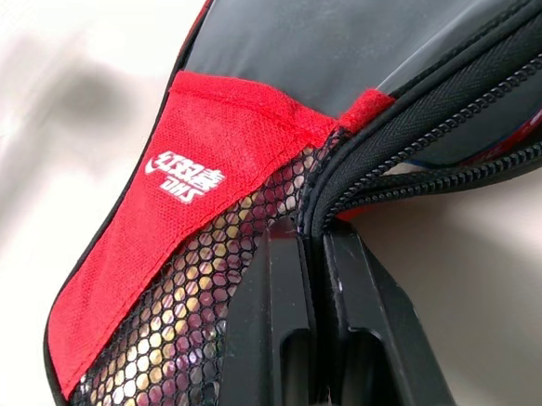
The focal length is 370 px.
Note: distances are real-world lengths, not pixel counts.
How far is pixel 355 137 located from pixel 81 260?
144 millimetres

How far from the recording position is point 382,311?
63 mm

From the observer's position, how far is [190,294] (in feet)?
0.35

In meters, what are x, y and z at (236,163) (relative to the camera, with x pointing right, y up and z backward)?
(-0.011, 0.013, -0.117)

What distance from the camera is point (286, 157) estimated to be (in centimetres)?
10.9

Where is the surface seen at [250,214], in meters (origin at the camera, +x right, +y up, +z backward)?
(-0.006, -0.003, -0.107)

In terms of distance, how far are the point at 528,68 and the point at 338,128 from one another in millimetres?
35

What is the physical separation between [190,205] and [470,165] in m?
0.08

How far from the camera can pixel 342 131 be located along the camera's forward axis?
0.250 ft

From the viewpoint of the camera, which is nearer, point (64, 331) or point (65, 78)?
point (64, 331)

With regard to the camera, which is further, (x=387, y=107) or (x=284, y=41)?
(x=284, y=41)

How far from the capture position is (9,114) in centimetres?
35.8

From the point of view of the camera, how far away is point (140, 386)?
104mm

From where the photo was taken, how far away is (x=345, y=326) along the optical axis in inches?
2.42

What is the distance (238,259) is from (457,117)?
66mm

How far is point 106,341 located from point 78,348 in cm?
1.4

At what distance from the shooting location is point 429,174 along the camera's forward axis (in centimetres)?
8.8

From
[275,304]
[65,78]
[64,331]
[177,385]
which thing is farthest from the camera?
[65,78]

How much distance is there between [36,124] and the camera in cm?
32.3

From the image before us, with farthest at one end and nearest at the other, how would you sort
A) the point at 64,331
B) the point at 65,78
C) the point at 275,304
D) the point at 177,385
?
the point at 65,78 > the point at 64,331 > the point at 177,385 > the point at 275,304

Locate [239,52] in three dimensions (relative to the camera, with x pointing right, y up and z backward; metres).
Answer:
(-0.013, 0.060, -0.144)

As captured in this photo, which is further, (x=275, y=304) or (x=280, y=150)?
(x=280, y=150)
